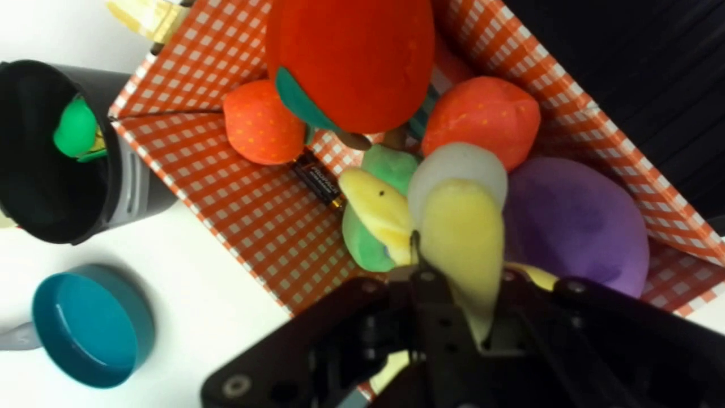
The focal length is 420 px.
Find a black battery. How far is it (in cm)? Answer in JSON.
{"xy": [319, 178], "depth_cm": 30.6}
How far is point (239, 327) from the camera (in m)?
0.364
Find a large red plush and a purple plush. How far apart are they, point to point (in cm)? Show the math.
Large red plush: at (352, 62), depth ≈ 17.1 cm
Purple plush: at (572, 221), depth ≈ 18.9 cm
Offset across the image ≈ 12.0 cm
Depth offset = 18.9 - 17.1 = 1.8 cm
Total distance = √(offset across the image² + depth offset²) = √(12.0² + 1.8²) = 12.1 cm
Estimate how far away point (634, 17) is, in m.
0.240
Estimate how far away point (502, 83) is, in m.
0.199
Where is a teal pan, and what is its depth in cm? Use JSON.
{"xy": [93, 326], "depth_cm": 40.8}
